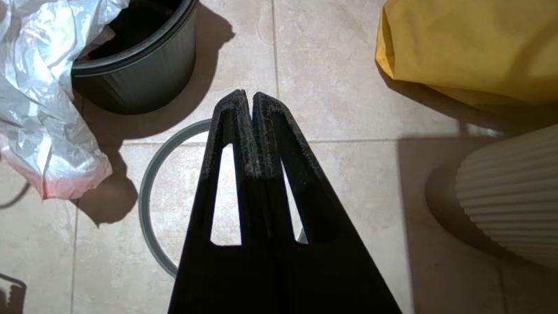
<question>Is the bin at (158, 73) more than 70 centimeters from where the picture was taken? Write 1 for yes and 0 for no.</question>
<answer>0</answer>
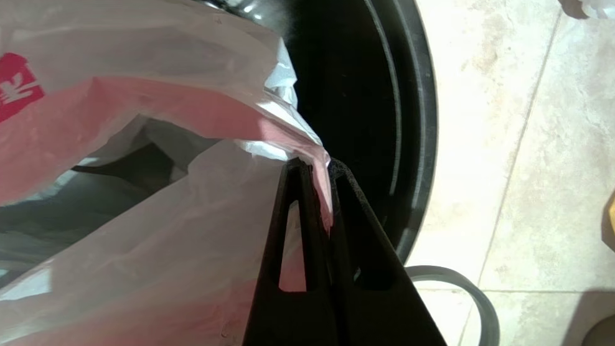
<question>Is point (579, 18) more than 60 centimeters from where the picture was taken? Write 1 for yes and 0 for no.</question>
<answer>0</answer>
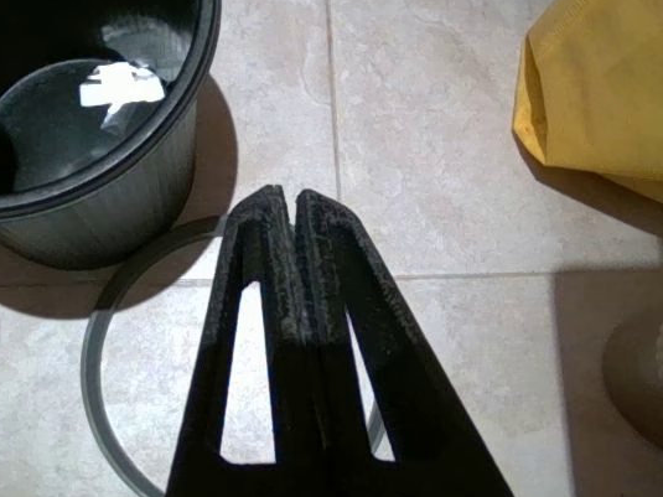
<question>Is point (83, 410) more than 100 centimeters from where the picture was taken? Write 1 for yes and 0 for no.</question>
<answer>0</answer>
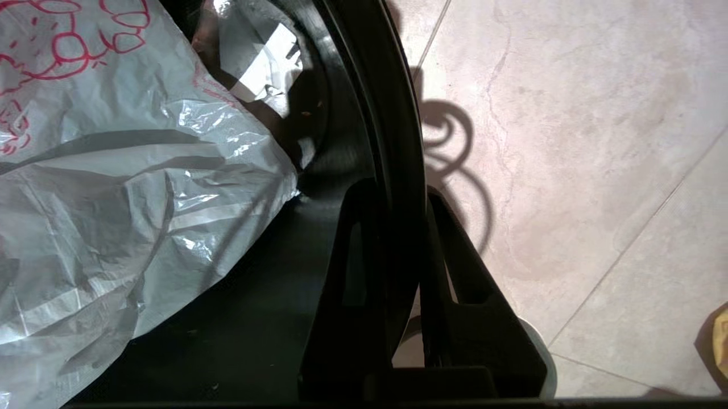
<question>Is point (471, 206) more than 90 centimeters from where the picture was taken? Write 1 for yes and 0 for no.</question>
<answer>0</answer>
